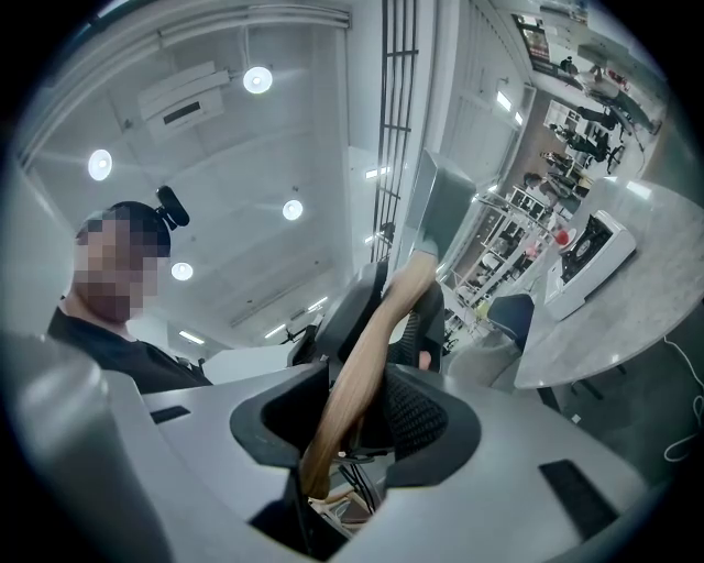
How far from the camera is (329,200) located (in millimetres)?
4245

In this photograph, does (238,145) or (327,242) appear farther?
(327,242)

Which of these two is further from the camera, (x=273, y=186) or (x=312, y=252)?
(x=312, y=252)

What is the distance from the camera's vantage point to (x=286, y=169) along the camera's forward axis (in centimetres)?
311.7

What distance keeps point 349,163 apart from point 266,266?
139.07 inches

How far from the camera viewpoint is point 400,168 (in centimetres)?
246.5

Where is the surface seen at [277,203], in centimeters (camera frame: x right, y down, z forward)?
(-182.8, -185.8, 355.0)

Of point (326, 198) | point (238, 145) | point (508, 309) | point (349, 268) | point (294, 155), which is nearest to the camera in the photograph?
point (508, 309)

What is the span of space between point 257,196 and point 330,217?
2065 mm

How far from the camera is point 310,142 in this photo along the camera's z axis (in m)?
2.941

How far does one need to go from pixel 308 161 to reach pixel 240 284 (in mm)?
3779

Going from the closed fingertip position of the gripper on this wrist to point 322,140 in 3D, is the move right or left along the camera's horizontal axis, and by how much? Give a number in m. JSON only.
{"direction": "left", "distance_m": 0.702}

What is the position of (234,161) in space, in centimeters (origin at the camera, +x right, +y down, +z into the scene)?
(-233.9, -236.6, 240.8)

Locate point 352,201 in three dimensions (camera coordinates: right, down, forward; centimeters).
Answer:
(-5.5, -219.4, 429.1)

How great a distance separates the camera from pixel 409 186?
228.5cm

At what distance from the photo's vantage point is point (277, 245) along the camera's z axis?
428.3 cm

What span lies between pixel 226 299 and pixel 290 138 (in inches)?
182.25

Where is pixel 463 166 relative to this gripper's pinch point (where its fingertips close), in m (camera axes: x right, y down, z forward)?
(2.127, -2.299, 2.403)

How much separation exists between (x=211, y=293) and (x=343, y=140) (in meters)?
5.181

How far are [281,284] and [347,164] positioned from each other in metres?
4.049

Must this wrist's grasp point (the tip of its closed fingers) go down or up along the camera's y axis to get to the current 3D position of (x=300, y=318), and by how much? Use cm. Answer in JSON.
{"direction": "down", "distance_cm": 153.3}

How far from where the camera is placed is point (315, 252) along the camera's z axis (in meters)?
5.226

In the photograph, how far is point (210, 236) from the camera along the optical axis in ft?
9.981

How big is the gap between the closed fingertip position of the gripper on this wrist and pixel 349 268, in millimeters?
6283

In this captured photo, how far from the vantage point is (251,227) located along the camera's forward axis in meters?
3.523

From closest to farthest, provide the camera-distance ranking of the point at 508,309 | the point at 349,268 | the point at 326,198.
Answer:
the point at 508,309 → the point at 326,198 → the point at 349,268

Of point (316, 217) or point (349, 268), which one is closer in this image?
point (316, 217)
